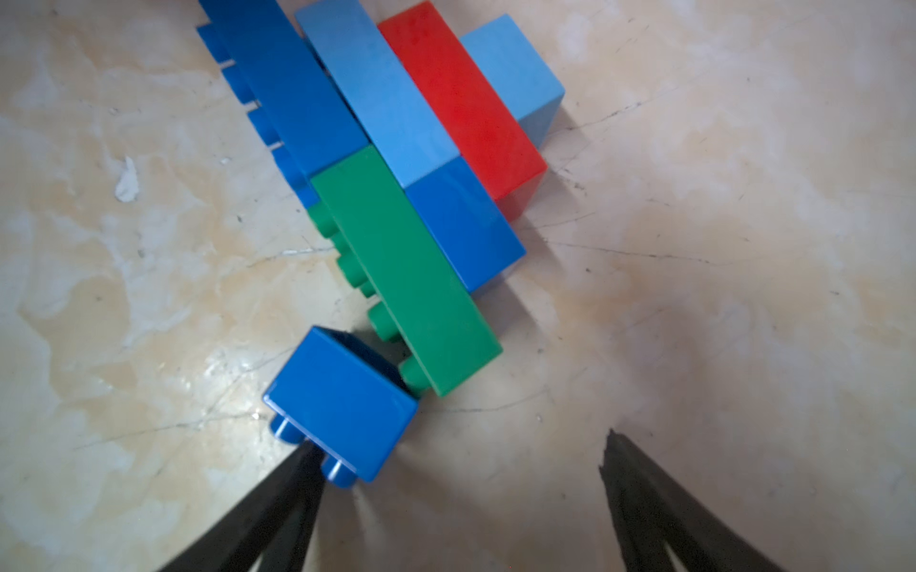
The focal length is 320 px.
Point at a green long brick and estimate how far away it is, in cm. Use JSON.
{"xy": [392, 263], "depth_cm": 8.4}
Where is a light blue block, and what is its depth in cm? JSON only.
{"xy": [396, 116], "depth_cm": 9.3}
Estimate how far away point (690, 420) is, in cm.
11.1
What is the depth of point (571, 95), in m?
0.136
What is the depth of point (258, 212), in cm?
11.6
